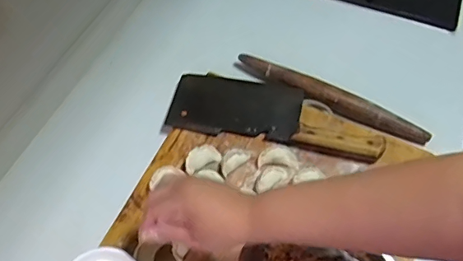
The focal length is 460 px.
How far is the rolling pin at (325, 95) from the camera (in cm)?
71.7
